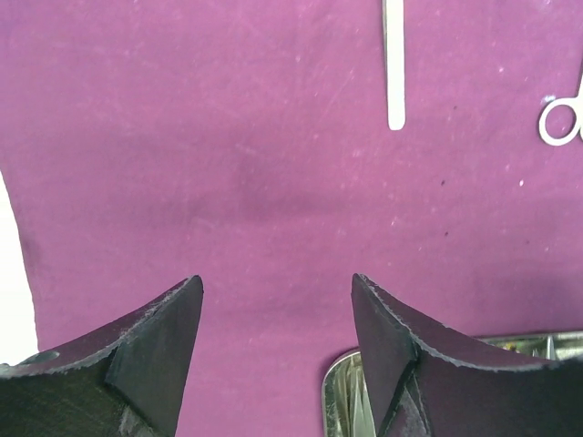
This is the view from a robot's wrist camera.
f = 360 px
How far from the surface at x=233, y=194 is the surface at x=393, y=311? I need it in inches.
6.2
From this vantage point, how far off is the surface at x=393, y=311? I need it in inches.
4.0
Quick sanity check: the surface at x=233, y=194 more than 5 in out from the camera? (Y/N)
Y
